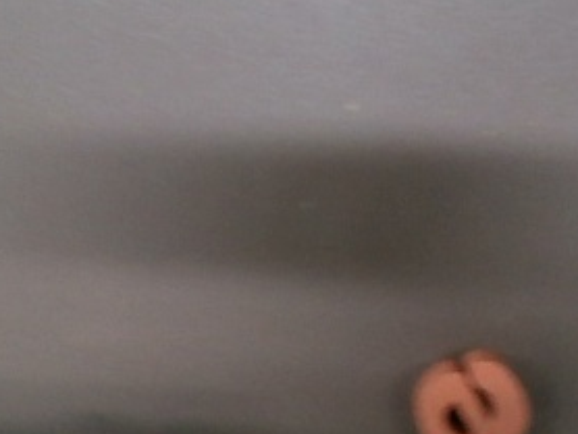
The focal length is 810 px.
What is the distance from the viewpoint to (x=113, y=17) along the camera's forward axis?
0.18m

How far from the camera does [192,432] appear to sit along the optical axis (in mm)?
204

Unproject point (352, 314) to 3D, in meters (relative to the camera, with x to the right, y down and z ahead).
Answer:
(0.015, 0.024, 0.196)

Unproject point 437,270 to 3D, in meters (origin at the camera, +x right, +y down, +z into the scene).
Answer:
(0.035, 0.013, 0.192)

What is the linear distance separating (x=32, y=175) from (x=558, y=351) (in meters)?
0.13

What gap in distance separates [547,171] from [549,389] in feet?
0.18

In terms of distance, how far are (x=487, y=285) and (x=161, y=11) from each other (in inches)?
3.93

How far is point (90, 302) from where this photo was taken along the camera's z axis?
199mm

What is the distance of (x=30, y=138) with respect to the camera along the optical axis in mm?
191

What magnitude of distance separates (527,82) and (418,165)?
3.1 cm

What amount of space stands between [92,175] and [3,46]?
3.6cm

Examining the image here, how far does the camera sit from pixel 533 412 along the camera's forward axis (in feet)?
0.65

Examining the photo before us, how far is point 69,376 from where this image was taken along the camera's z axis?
203 millimetres

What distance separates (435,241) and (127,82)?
81 mm

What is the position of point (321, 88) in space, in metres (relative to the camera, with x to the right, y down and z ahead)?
(0.007, -0.030, 0.185)

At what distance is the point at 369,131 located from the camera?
186mm

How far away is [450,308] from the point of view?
0.637 ft

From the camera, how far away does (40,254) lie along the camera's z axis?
0.20m
